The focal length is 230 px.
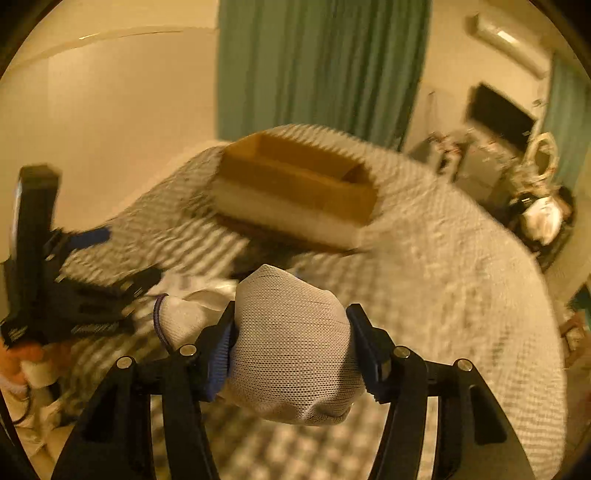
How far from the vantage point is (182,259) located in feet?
0.88

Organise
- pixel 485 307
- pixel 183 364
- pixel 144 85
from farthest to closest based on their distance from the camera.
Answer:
1. pixel 144 85
2. pixel 485 307
3. pixel 183 364

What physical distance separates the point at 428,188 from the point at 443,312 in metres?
0.38

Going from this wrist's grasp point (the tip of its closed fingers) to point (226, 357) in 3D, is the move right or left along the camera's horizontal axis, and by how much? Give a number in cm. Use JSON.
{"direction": "left", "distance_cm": 2.9}

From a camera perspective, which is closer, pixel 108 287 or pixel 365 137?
pixel 108 287

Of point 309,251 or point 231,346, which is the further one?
point 309,251

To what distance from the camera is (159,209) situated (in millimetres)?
450

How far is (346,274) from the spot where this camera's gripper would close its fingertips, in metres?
0.14

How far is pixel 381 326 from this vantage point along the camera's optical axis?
0.19m

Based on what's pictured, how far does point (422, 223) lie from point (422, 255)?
10.3 cm

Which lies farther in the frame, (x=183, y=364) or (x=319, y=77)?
(x=319, y=77)

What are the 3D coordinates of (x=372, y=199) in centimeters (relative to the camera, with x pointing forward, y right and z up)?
(27.8, 10.1, 6.2)

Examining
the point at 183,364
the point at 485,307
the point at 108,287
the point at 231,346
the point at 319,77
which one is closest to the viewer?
the point at 183,364

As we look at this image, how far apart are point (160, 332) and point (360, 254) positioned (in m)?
0.26

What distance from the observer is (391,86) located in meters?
1.67

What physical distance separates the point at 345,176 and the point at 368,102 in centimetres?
204.1

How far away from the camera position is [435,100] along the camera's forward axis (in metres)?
1.51

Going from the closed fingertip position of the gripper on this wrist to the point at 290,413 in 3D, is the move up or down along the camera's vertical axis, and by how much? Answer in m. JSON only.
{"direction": "down", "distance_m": 0.034}

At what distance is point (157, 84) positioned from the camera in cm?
51.7

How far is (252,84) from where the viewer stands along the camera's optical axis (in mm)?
1040

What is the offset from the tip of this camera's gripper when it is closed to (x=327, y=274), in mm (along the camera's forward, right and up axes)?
(136, 37, 4)

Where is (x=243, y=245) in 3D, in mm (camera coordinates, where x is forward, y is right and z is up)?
(320, -73, 3)

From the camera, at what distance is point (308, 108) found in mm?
1802

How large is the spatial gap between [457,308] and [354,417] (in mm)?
227

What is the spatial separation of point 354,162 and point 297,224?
212 mm

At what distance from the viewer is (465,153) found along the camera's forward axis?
1375 millimetres

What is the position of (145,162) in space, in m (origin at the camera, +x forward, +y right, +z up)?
(0.634, -0.523, 0.298)
